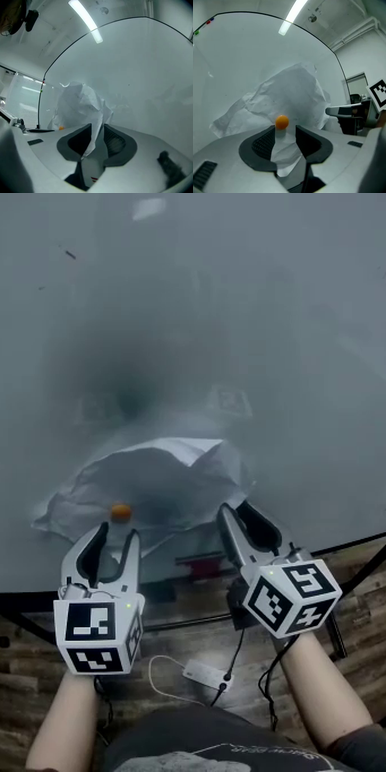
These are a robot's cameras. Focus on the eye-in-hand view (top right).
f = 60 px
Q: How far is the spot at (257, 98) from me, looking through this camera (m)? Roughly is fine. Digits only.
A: 0.11
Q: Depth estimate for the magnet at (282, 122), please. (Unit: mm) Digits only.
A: 123
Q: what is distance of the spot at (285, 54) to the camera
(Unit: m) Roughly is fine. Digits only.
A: 0.17
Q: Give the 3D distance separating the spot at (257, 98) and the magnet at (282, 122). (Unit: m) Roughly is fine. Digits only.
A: 0.07
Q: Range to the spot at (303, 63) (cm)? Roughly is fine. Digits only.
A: 20
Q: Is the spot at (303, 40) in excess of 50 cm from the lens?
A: No.
